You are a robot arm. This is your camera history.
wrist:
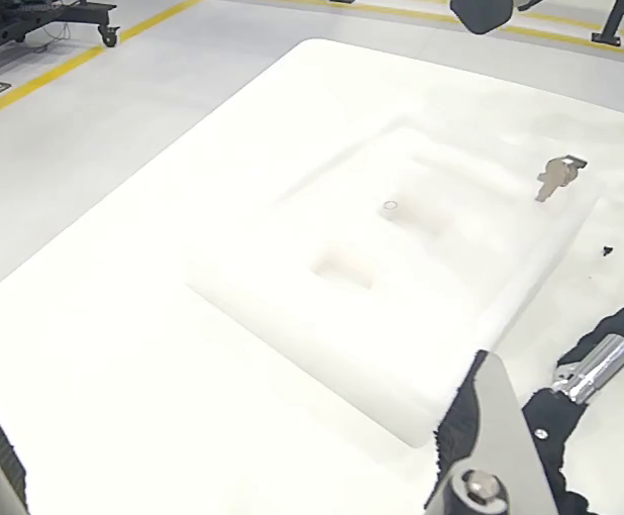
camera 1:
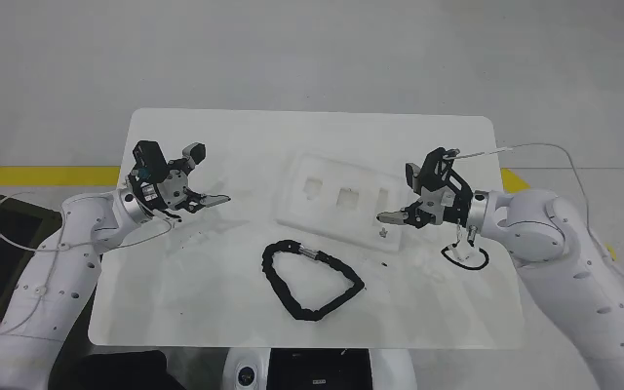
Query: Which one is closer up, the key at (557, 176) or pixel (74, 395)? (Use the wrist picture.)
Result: pixel (74, 395)
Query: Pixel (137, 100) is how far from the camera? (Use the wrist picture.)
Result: roughly 1982 mm
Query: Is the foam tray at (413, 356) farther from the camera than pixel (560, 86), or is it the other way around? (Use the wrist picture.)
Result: pixel (560, 86)
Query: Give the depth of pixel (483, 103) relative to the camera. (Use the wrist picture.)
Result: roughly 664 mm
